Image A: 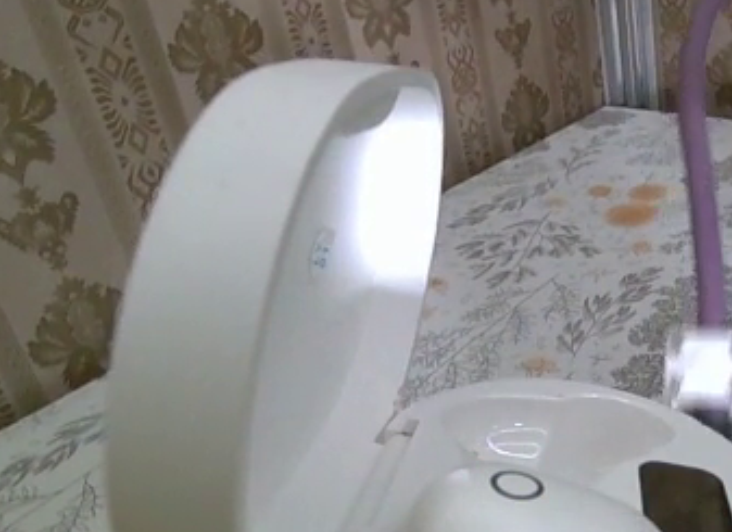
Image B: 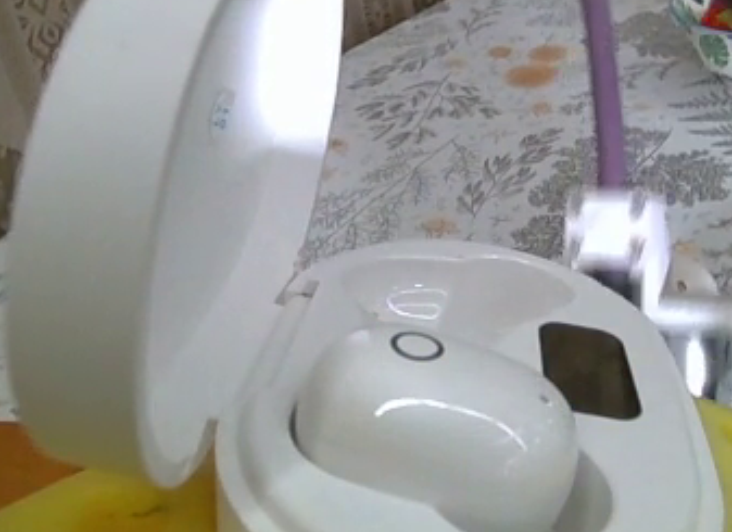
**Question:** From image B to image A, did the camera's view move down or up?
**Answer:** up

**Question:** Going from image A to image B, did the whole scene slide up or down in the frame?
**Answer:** up

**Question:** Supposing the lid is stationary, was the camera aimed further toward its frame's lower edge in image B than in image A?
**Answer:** yes

